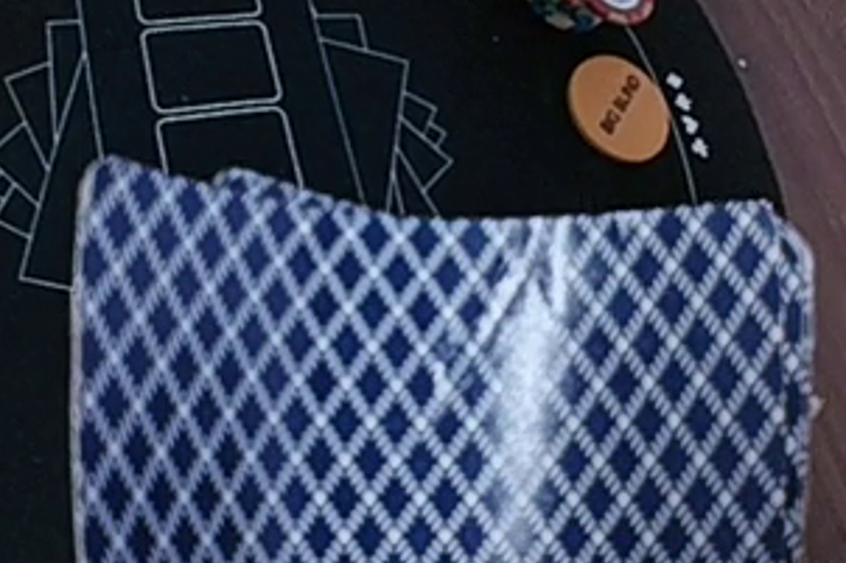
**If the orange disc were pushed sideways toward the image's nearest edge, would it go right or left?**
Right

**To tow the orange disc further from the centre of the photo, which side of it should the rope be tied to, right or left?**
Right

